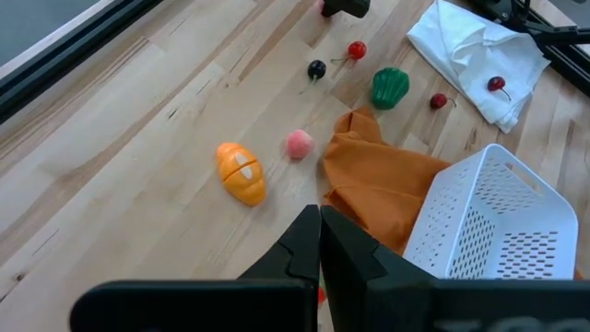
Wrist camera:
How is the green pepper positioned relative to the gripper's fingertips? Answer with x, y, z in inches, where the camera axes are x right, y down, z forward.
(4.5, -5.4, 11.2)

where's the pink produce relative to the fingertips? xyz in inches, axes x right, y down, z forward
(-0.3, -2.0, 9.0)

